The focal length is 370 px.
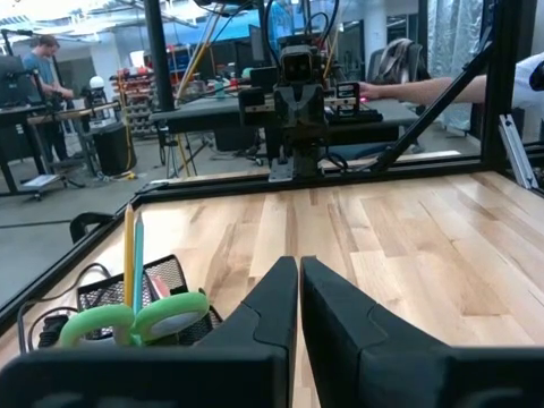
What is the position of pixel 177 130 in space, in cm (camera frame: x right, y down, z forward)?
(-30.7, -23.7, 118.3)

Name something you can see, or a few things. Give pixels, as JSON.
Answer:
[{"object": "yellow pencil", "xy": [127, 255]}]

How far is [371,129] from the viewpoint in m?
1.082

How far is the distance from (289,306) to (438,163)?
792mm

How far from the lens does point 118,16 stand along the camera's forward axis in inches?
171.09

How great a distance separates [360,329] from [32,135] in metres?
4.421

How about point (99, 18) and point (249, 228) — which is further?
point (99, 18)

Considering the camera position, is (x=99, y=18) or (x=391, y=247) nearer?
(x=391, y=247)

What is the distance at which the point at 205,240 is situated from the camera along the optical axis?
60.3 centimetres

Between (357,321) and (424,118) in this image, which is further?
(424,118)

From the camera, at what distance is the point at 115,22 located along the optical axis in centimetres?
435.7

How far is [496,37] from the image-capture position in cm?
67.4

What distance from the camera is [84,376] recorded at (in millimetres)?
36

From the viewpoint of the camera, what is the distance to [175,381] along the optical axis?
0.036 m

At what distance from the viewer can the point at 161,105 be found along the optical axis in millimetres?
1170

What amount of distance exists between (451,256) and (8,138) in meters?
4.705

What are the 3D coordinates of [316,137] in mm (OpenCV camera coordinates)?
(88, -131, 730)

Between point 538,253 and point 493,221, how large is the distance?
9.7cm
